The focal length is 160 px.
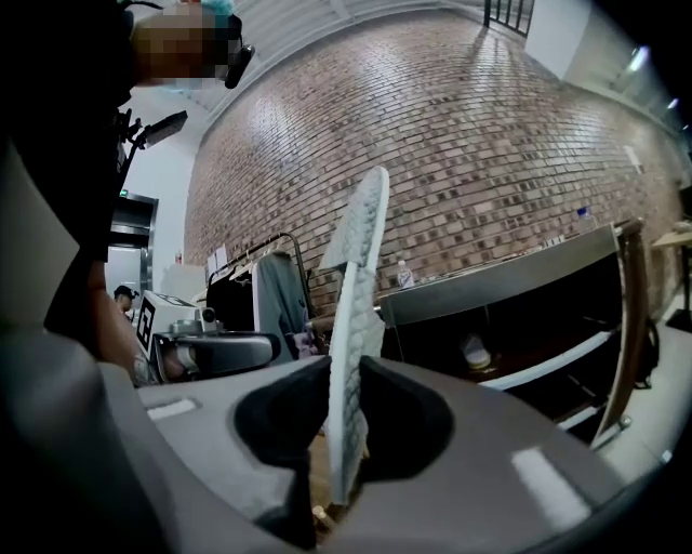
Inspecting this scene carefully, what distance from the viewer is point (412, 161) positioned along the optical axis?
0.805m

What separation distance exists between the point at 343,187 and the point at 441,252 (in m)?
0.698

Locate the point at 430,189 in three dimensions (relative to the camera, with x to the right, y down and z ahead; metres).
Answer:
(0.448, -0.471, 0.772)

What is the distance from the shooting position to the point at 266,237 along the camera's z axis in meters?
1.197

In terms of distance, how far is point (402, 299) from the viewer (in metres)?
0.376

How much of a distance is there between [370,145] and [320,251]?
774mm

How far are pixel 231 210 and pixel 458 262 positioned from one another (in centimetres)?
198.6

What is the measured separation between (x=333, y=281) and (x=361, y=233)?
2.825 ft

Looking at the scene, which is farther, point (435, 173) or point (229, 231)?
point (229, 231)

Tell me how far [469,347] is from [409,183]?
0.851 metres

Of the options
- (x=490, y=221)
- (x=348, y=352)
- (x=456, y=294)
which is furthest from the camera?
(x=490, y=221)

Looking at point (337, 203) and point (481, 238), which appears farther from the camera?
point (337, 203)

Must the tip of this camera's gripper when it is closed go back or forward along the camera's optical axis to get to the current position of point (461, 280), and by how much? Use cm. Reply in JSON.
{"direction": "forward", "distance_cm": 21.5}

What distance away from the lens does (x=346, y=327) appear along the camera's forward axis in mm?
96

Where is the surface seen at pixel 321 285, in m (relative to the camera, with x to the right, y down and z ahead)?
(-0.163, 0.052, 1.003)

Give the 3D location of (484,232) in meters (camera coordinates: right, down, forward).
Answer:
(0.694, -0.227, 0.674)

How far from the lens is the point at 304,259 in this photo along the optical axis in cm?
105.2

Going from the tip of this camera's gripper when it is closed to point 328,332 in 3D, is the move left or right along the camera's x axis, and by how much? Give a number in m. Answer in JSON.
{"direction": "left", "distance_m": 0.052}

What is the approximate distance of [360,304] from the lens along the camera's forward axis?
0.341 ft

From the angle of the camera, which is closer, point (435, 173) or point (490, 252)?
point (490, 252)

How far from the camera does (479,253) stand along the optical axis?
2.251 feet

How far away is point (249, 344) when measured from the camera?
12.7 cm

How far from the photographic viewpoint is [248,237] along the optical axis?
1.292 meters

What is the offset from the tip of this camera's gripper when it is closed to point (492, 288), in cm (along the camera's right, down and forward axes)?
(32.5, -2.8, 18.6)

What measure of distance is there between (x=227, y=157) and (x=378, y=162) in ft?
6.907

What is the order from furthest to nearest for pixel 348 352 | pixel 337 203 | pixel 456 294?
pixel 337 203 > pixel 456 294 > pixel 348 352

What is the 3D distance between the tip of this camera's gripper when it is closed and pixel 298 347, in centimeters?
62.9
